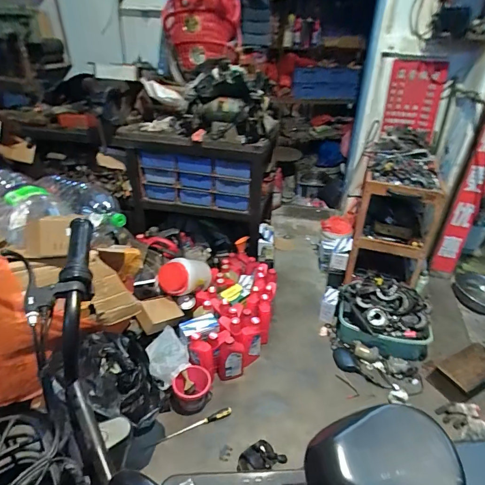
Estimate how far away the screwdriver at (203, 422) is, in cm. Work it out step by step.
Edge pixels: (149, 446), (231, 412)
Real size parallel to the image plane ~ 36.1 cm
Apparent size = sqrt((231 - 149)**2 + (446 - 412)**2) = 89 px
Focal length ~ 360 px
Depth = focal length * real size / apparent size = 360 * 36.1 / 89 = 146.0 cm
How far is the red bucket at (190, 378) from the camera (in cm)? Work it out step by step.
Edge pixels: (171, 382), (211, 382)
Real size parallel to the image plane ~ 17.1 cm
Apparent size = 211 - 171 = 40 px
Depth = focal length * real size / apparent size = 360 * 17.1 / 40 = 153.9 cm
